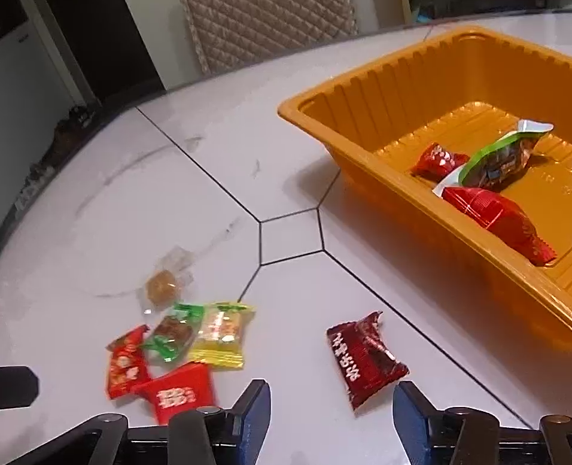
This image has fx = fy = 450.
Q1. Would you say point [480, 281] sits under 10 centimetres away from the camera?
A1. no

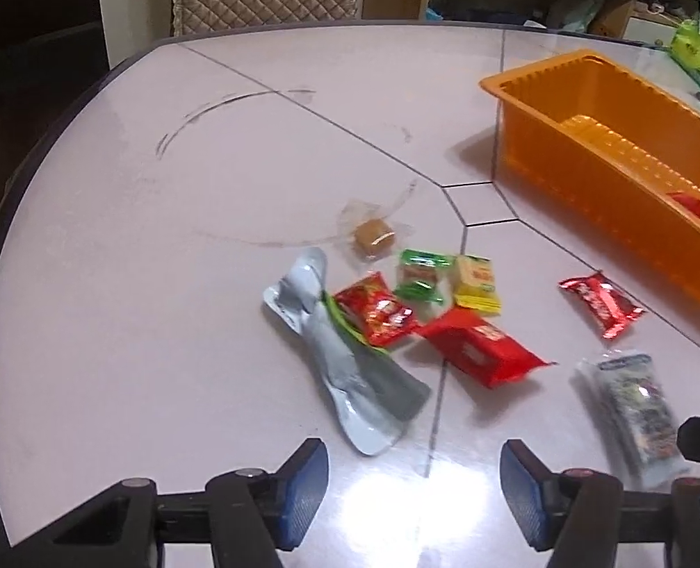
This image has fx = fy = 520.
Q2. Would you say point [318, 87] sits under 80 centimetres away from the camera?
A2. yes

